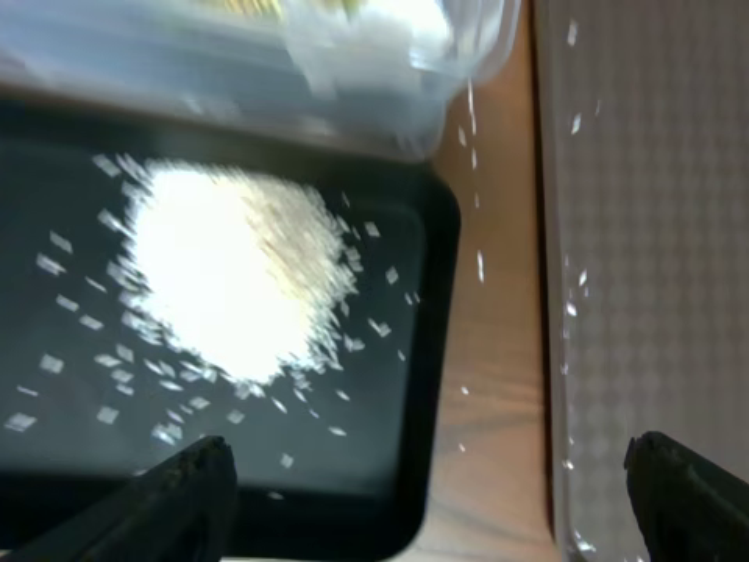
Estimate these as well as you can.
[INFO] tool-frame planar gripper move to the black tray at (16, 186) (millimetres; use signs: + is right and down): -203, -6
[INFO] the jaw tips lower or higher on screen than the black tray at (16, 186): lower
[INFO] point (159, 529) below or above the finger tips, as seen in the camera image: below
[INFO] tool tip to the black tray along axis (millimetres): 171
